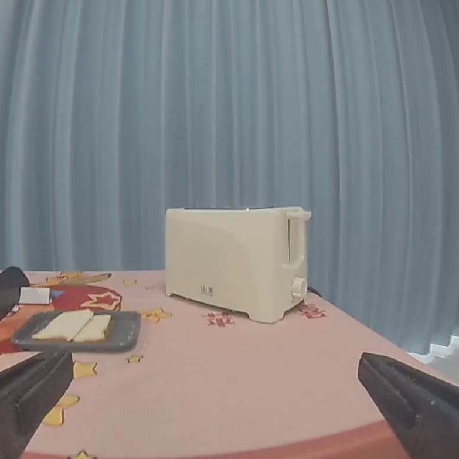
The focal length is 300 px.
Depth to the toaster at x=243, y=261, please. In metres, please.
Around 0.419m.

Any idea how wide the toaster at x=243, y=261 is? In metres, please.
Somewhere near 0.148m.

wondering how long the toaster at x=243, y=261 is
In metres, please.
Best guess, 0.233m.

